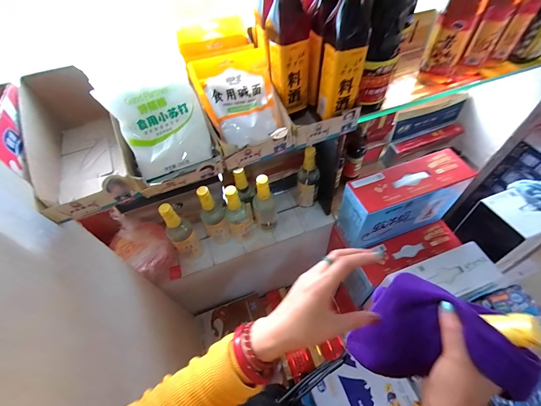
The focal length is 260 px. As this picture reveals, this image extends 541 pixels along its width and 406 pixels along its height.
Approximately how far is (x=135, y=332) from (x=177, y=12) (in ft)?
3.04

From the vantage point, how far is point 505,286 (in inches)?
44.16

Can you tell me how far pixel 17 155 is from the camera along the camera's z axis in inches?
15.43

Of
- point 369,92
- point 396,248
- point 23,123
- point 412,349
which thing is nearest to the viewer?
point 412,349

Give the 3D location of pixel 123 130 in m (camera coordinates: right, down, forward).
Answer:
(-0.236, -0.117, 0.425)

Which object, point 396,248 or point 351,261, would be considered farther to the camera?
point 396,248

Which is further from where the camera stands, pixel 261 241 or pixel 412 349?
pixel 261 241

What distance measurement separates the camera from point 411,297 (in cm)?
33.6

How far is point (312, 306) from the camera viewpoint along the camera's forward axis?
0.28 m

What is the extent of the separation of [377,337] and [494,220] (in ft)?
1.86

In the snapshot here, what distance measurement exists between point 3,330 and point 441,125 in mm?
1182

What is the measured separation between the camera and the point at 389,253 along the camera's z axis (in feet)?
2.62

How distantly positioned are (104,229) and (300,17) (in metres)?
0.75

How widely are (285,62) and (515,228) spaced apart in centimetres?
68.2

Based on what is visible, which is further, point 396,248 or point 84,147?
point 396,248

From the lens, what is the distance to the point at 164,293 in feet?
2.58

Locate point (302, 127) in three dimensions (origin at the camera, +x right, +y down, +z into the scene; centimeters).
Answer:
(5.5, -13.1, 45.8)

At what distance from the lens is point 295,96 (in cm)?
48.7

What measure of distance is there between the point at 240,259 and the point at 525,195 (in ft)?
2.63

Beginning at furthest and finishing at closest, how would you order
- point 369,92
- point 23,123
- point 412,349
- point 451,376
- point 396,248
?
point 396,248 > point 369,92 > point 23,123 > point 412,349 > point 451,376

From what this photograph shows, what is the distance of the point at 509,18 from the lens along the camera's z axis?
1.666ft

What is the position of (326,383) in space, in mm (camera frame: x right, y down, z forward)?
(183, 589, 864)

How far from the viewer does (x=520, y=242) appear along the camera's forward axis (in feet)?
2.12
